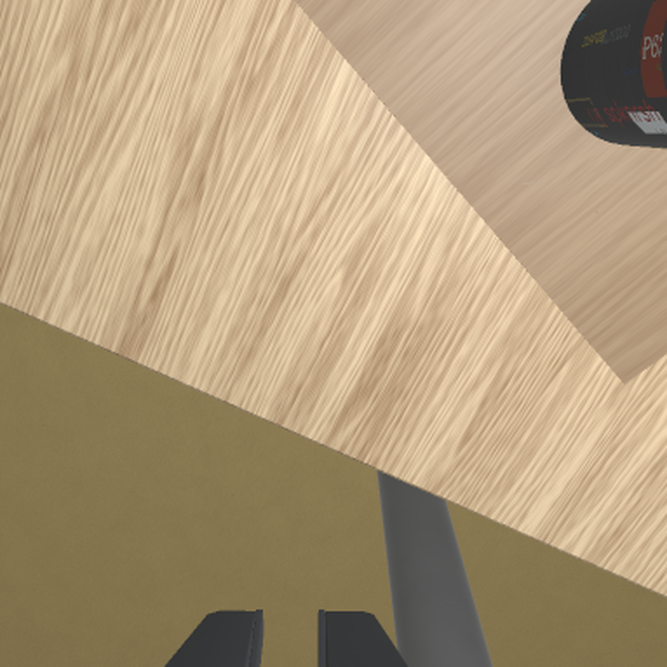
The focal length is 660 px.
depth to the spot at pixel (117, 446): 1.128 m.
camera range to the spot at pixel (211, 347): 0.322 m.
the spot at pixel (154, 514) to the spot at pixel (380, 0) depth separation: 0.895 m.
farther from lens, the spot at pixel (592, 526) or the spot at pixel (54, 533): The spot at pixel (54, 533).
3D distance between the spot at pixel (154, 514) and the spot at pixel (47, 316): 0.935 m.
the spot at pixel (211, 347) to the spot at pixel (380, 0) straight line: 0.171 m.
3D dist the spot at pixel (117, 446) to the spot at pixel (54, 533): 0.227 m.
